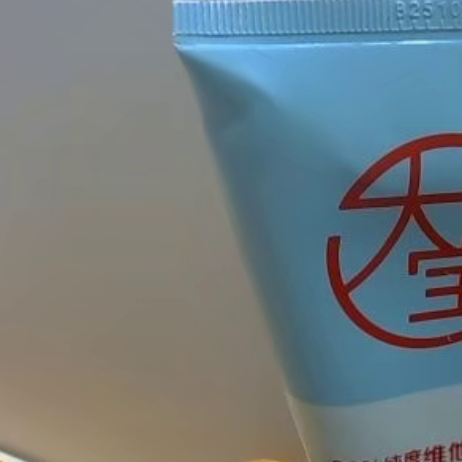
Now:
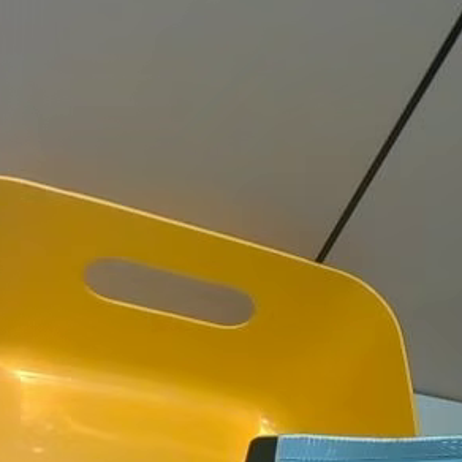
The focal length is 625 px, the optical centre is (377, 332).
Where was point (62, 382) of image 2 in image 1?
out of view
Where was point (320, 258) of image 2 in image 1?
out of view
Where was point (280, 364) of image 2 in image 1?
out of view
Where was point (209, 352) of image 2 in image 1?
out of view
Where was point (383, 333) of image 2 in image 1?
out of view
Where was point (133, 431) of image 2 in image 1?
out of view
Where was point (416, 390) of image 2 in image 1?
out of view
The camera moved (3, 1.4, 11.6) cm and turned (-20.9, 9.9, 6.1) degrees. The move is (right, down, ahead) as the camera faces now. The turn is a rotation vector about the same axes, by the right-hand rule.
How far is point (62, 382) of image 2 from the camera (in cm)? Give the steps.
Match in image 1: out of view, so can't triangulate
Estimated depth ≈ 32.4 cm
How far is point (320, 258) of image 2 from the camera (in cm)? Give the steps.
Match in image 1: out of view, so can't triangulate
Estimated depth ≈ 32.9 cm
